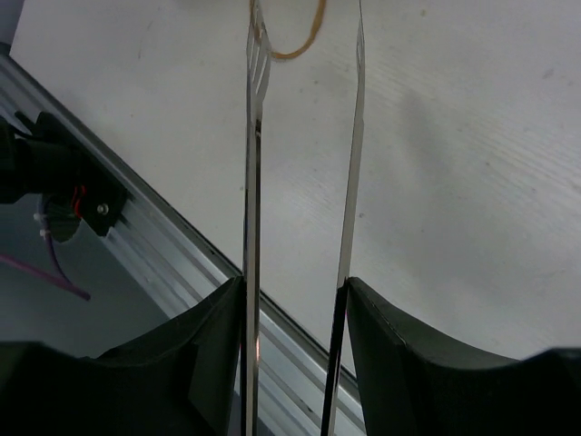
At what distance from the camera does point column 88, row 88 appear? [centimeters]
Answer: about 45.0cm
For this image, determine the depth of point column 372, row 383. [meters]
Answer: about 0.099m
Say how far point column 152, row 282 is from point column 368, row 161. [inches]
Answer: about 11.0in
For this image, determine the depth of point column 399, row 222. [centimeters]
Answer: about 28.4cm
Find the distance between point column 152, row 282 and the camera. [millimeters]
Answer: about 408mm
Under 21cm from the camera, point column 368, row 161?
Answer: no
